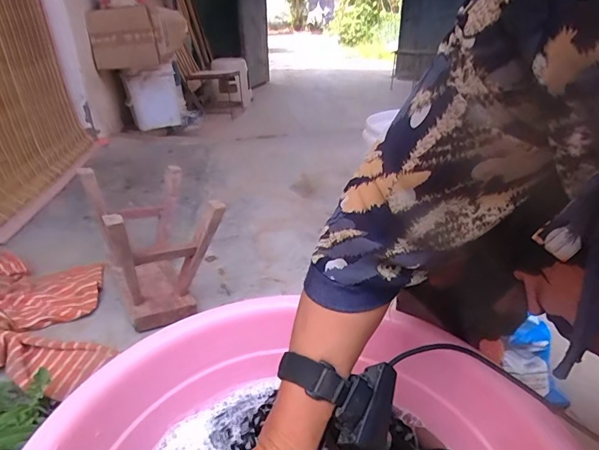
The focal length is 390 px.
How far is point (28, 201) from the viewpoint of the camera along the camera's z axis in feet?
3.510

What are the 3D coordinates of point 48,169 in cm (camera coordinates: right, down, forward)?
(-76.8, -17.0, 120.4)

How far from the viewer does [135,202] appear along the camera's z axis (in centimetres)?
125.4

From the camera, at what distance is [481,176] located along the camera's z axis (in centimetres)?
27.0

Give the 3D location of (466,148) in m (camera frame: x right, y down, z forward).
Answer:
(0.111, -0.051, 0.260)

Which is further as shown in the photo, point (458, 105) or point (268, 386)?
point (268, 386)

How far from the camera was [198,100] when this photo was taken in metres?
2.649

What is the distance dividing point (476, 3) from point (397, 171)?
117mm

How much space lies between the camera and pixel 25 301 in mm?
750

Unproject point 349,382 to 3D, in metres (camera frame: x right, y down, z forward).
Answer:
(0.040, 0.125, 0.313)

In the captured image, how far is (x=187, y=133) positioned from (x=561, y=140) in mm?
2012

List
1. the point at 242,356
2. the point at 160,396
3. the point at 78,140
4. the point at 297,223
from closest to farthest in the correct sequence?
the point at 160,396, the point at 242,356, the point at 297,223, the point at 78,140

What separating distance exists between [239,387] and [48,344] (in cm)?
36.8

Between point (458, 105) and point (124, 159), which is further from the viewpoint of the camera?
point (124, 159)

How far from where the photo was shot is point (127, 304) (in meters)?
0.746

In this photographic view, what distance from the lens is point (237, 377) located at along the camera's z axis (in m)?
0.531

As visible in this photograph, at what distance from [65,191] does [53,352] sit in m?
0.702

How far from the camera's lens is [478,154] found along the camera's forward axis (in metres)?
0.259

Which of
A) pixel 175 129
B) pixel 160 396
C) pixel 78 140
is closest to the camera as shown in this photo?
pixel 160 396

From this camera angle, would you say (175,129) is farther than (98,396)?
Yes

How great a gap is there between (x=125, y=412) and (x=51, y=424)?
0.075 meters

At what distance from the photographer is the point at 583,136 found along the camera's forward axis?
0.213 metres

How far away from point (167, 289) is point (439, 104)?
678 mm
